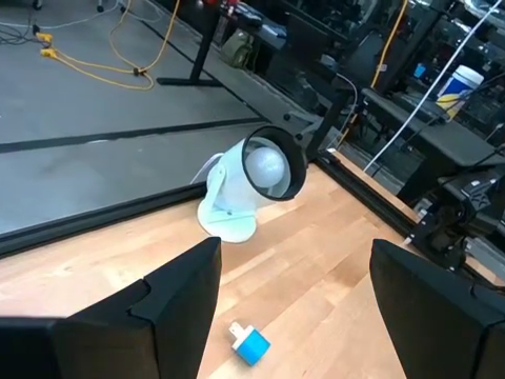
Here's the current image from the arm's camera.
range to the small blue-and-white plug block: 0.40 m.
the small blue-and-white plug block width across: 0.04 m.
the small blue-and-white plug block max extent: 0.05 m.
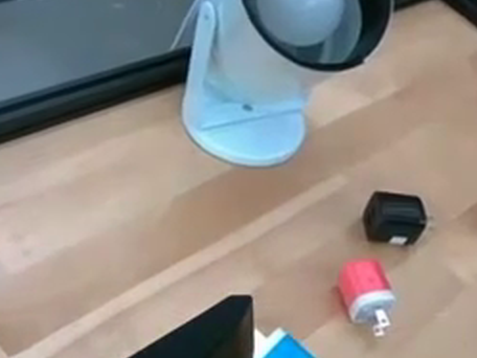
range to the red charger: 0.42 m.
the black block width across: 0.05 m.
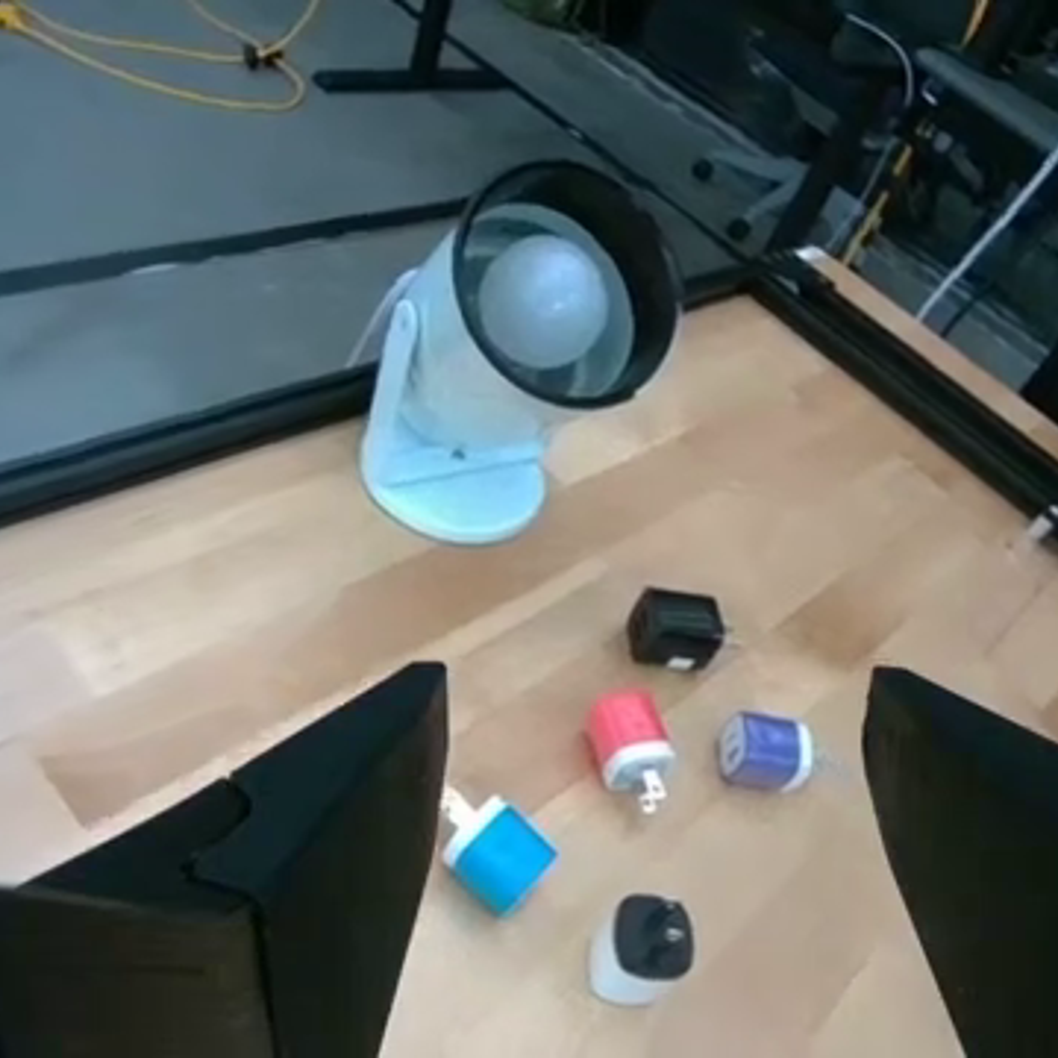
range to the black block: 0.48 m.
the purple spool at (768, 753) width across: 0.04 m.
